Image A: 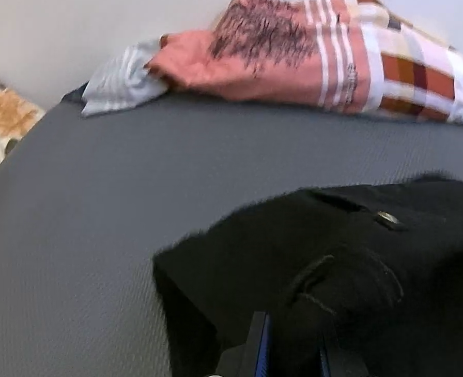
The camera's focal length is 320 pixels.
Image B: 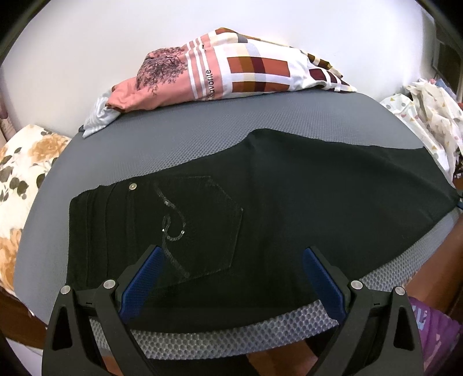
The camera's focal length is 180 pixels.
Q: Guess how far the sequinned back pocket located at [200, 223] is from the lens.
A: 17.7 centimetres
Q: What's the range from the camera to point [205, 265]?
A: 15.3 centimetres
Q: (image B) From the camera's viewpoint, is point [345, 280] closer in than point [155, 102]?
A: Yes
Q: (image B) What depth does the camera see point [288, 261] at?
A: 15.4 centimetres
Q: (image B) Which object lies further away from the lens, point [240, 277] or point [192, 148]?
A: Point [192, 148]
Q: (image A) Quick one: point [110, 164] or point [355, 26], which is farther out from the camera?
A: Point [355, 26]
